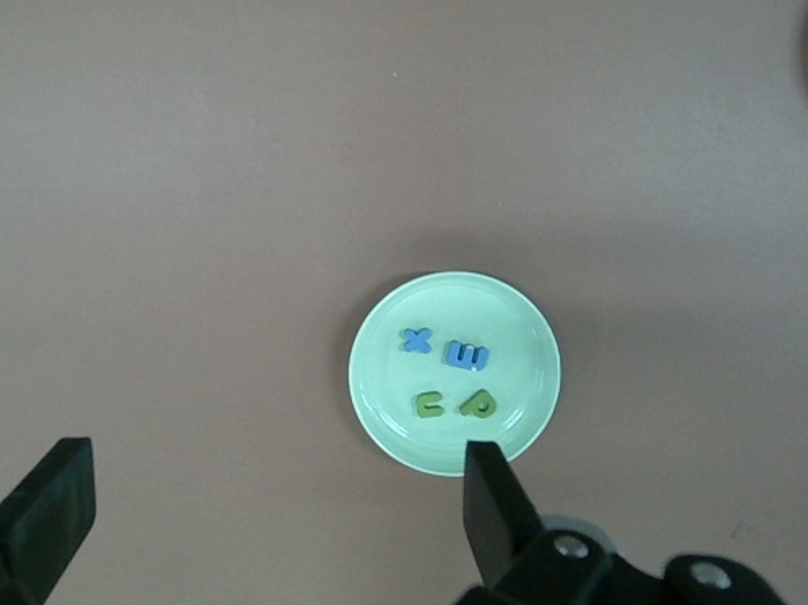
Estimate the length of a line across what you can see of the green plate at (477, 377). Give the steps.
Physical span ≈ 19.8 cm
Opposite edges: (355, 402), (554, 340)
Span in the image = √((554 - 355)² + (402 - 340)²) = 208 px
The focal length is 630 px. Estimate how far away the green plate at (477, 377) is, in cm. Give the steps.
Depth = focal length · physical span / span in the image = 630 · 19.8 / 208 = 60.0 cm
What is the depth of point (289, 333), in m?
0.624
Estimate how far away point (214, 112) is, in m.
0.607
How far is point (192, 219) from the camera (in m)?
0.617
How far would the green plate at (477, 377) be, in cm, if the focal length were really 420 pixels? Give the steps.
Depth = focal length · physical span / span in the image = 420 · 19.8 / 208 = 40.0 cm
